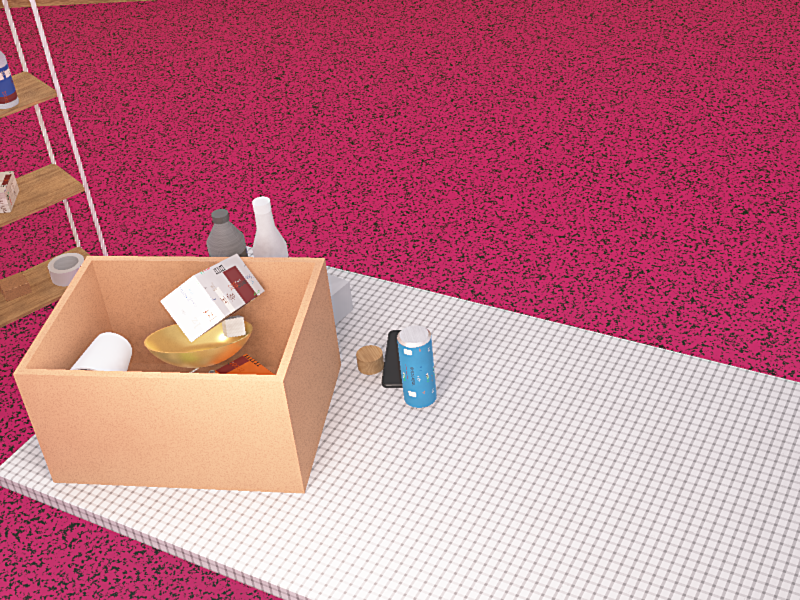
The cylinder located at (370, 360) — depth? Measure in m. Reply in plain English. The cylinder located at (370, 360) has a depth from the camera of 1.92 m.
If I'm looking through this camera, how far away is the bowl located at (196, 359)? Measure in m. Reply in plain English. The bowl located at (196, 359) sits 1.75 m from the camera.
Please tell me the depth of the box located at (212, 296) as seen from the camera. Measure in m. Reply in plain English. The z-distance from the camera to the box located at (212, 296) is 1.66 m.
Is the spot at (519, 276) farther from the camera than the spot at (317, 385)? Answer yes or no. yes
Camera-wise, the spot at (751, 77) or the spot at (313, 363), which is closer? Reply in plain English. Weighing the spot at (751, 77) against the spot at (313, 363) for camera distance, the nearer is the spot at (313, 363).
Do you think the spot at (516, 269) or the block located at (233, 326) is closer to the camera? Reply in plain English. Looking at the spot at (516, 269) and the block located at (233, 326), what sits nearer the lens is the block located at (233, 326).
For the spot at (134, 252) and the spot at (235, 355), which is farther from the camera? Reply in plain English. Depth comparison of the spot at (134, 252) and the spot at (235, 355): the farther is the spot at (134, 252).
